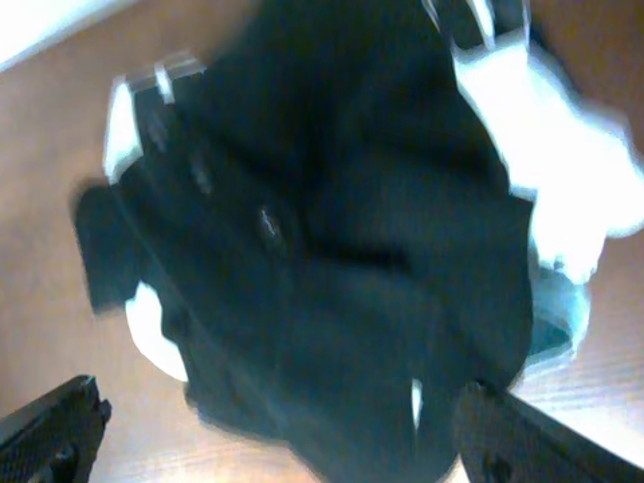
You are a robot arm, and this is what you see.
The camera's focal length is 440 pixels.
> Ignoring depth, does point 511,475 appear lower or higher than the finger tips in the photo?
Lower.
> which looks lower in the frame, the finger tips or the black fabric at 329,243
The finger tips.
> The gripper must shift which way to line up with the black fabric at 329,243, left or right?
Right.
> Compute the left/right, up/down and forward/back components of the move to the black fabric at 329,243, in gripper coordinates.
Right: 0.025 m; down: 0.025 m; forward: 0.134 m.
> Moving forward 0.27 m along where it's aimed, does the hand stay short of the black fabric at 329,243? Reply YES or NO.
NO.
